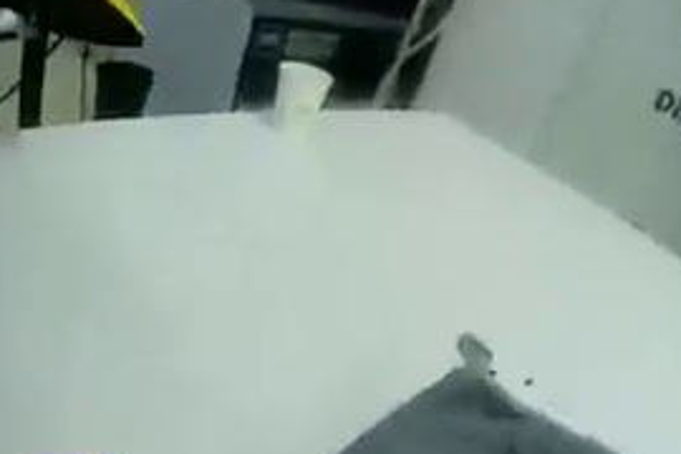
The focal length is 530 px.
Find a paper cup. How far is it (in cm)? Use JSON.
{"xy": [301, 94], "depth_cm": 65.6}
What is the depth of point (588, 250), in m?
0.718
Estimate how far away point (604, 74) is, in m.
2.345
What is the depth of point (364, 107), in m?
2.672
